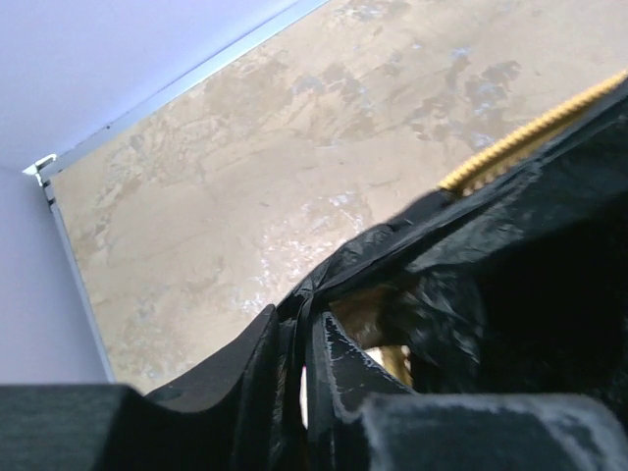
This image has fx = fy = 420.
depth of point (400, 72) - 48 cm
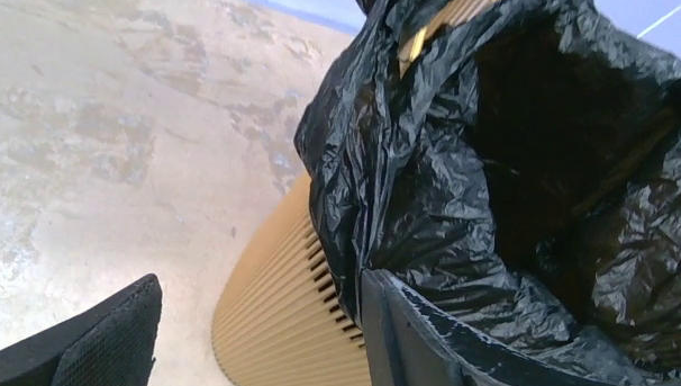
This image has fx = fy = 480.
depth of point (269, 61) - 59 cm
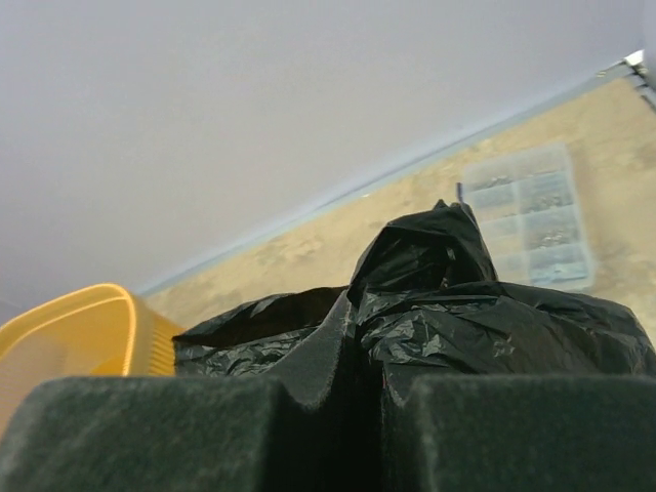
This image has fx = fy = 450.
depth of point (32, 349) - 46 cm
